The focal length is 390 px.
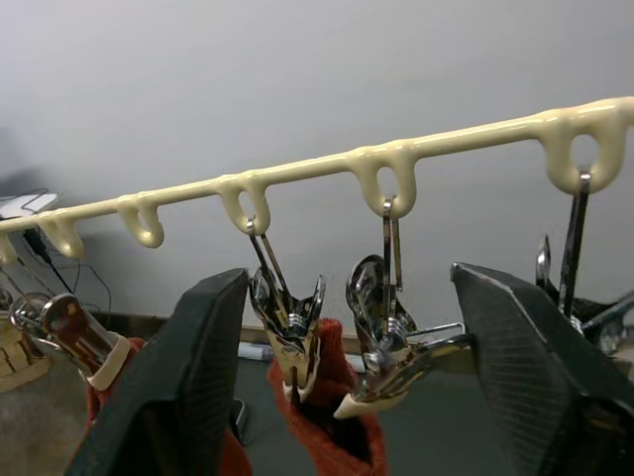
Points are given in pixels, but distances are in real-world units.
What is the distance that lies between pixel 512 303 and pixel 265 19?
811 millimetres

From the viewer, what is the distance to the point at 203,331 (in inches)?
2.83

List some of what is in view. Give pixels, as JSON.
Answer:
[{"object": "red sock", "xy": [332, 436]}]

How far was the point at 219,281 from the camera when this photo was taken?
0.305 feet

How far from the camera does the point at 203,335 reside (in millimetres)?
71

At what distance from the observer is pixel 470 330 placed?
3.88 inches

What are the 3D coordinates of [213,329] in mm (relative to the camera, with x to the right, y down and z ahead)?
(-20, 18, 75)

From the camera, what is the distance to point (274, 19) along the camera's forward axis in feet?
2.437

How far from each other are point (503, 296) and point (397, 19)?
2.449 ft

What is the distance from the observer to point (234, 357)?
8.9 cm

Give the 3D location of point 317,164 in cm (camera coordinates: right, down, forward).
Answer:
(0.0, -2.1, 11.4)

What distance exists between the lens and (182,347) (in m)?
0.068

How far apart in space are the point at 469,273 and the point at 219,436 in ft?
0.226

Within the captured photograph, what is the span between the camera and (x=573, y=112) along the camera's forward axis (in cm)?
9.3
